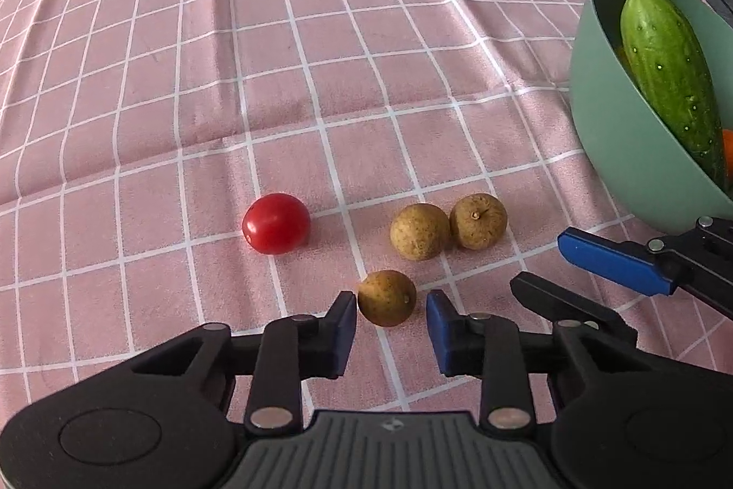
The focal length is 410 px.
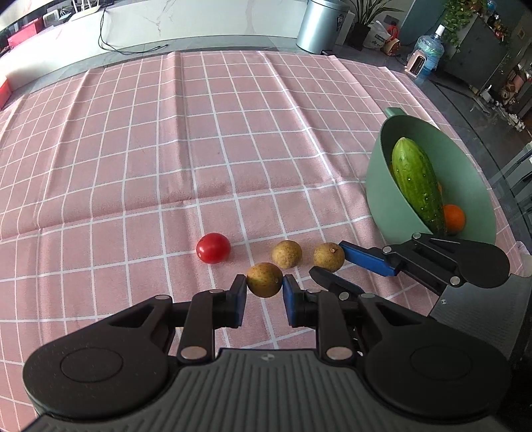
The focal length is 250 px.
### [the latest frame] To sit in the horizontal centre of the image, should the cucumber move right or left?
left

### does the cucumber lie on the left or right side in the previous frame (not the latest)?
right

